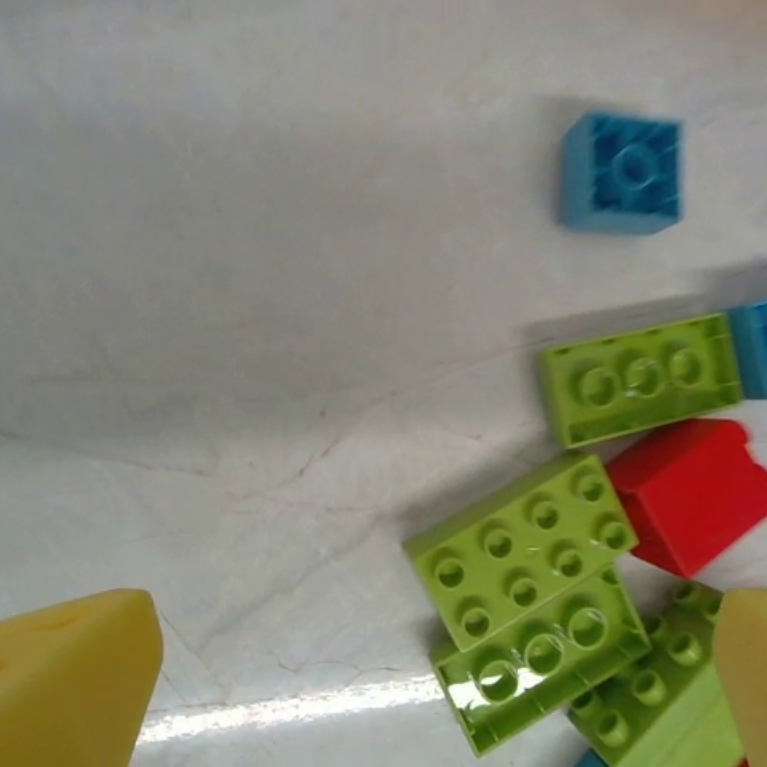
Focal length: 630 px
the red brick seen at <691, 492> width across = 4 cm.
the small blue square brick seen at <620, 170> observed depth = 19 cm.
